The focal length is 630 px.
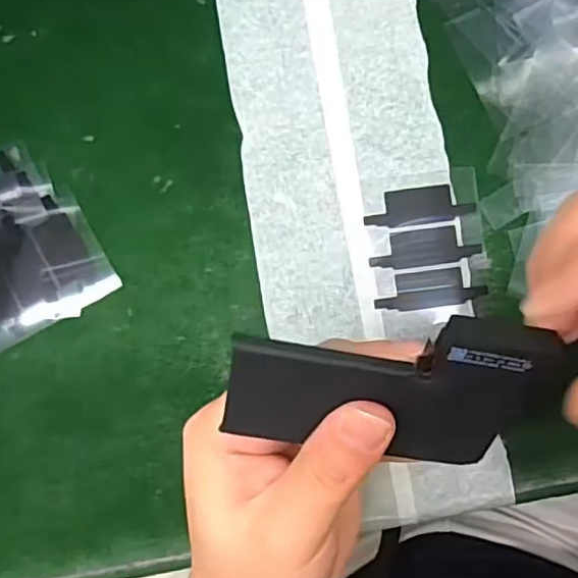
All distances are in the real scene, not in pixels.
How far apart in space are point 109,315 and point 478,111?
0.19 metres

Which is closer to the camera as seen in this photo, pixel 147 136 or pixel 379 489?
pixel 379 489

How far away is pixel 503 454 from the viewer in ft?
0.85

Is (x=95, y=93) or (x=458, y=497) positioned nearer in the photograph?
(x=458, y=497)

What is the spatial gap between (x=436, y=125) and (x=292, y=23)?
0.266 ft

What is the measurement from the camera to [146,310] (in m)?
0.29

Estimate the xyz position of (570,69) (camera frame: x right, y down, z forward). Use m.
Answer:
(0.127, -0.099, 0.275)

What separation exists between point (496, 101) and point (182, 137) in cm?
14.2

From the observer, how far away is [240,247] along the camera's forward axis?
0.29 metres

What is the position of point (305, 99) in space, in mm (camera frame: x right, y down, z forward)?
(9, -85, 292)

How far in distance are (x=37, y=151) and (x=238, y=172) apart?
91 mm

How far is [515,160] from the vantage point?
0.28 meters

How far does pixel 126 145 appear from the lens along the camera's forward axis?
0.30m

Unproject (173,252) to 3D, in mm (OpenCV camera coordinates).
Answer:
(-49, -16, 291)

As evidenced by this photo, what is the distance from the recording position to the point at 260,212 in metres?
0.29

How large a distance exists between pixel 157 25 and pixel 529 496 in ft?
0.88

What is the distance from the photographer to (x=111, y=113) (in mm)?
304

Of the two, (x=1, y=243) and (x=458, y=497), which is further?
(x=1, y=243)

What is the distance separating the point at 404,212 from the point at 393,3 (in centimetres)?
9.7

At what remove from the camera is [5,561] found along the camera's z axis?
0.28m

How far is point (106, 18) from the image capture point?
12.20 inches
